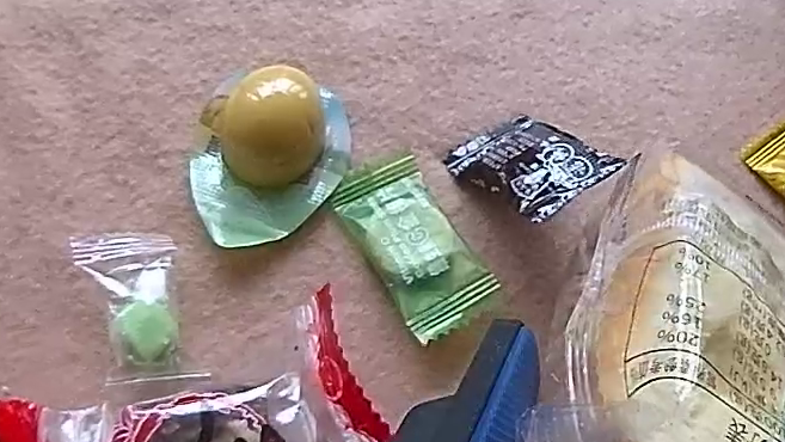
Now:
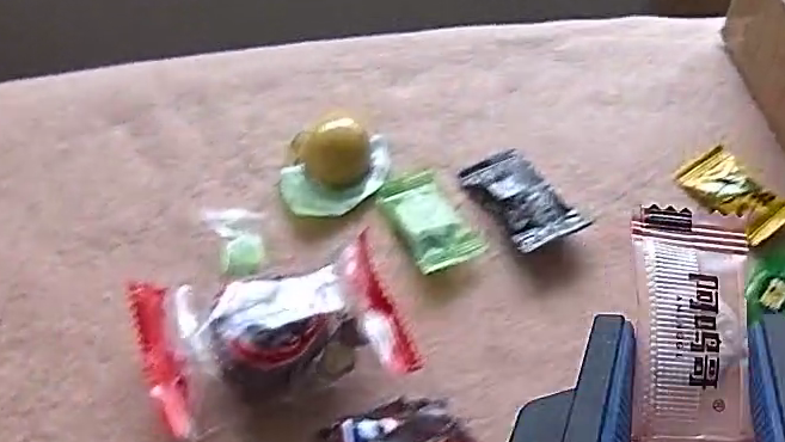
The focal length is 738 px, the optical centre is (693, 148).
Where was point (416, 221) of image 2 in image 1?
[397, 249]
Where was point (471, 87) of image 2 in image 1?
[464, 9]
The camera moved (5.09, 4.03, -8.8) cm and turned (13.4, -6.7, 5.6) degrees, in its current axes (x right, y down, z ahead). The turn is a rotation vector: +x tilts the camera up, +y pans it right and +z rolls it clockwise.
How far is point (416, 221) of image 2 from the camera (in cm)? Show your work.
In image 1: (397, 249)
Lens distortion: too large to triangulate
Estimated depth ≈ 24.3 cm
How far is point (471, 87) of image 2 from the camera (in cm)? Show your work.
In image 1: (464, 9)
Lens distortion: too large to triangulate
Estimated depth ≈ 30.3 cm
